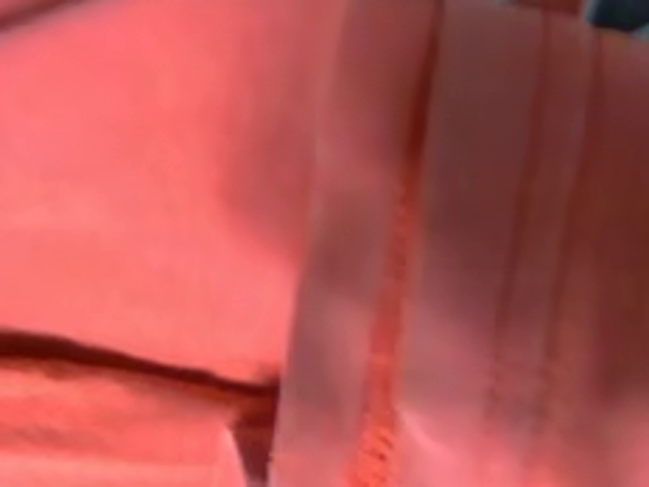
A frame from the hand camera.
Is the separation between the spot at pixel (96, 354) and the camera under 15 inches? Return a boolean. True
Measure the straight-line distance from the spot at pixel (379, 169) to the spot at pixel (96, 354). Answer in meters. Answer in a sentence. Between the spot at pixel (379, 169) and the spot at pixel (96, 354), the distance is 0.062 meters.
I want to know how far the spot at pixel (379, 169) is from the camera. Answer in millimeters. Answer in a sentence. Along the camera's viewing axis, the spot at pixel (379, 169) is 126 millimeters out.
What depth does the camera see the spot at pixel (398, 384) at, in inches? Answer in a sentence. Looking through the camera, the spot at pixel (398, 384) is about 5.1 inches away.
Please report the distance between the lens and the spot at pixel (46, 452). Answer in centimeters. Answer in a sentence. The spot at pixel (46, 452) has a depth from the camera of 15.5 centimeters.
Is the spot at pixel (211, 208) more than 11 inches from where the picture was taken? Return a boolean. False
